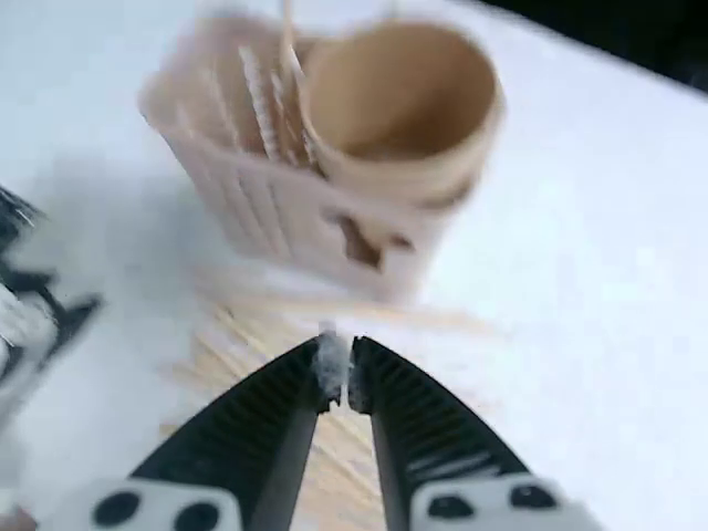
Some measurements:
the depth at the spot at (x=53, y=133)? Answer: 0.393 m
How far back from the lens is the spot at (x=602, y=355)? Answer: 0.337 m
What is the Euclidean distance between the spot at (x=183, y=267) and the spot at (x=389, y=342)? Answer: 0.155 m
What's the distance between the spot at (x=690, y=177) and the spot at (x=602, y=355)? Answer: 0.163 m
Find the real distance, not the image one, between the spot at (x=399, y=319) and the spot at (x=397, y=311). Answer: 0.006 m
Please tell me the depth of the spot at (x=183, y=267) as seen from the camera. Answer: 0.353 m
